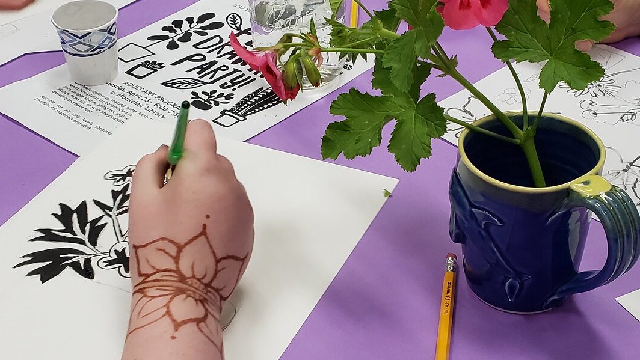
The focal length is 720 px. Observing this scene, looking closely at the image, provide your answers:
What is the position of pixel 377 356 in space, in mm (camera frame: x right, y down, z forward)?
(41, 124, 512)

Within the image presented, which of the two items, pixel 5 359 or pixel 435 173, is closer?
pixel 5 359

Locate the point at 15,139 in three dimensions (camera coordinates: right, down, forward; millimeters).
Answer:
(-294, -40, 739)

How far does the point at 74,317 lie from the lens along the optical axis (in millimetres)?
557

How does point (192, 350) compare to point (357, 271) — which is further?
point (357, 271)

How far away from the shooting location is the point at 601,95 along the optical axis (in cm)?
77

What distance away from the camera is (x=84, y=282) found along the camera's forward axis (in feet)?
1.92

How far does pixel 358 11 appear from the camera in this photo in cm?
92

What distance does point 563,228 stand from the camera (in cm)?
47

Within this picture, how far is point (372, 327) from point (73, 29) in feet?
1.59

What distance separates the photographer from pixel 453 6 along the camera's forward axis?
1.78 feet

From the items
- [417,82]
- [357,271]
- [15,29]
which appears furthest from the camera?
[15,29]

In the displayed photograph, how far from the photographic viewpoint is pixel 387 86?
479mm

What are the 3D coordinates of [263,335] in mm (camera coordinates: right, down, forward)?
(-40, 113, 534)

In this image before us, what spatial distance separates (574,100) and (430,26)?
361 mm

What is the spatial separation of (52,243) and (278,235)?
18cm

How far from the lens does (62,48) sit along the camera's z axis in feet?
2.75

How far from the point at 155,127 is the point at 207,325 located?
288 millimetres

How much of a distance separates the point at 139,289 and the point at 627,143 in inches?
18.7

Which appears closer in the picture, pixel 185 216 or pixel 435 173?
pixel 185 216

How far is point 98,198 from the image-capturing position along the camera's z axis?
0.66 m

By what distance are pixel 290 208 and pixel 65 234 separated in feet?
0.61

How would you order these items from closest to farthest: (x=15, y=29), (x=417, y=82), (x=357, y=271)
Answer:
(x=417, y=82)
(x=357, y=271)
(x=15, y=29)
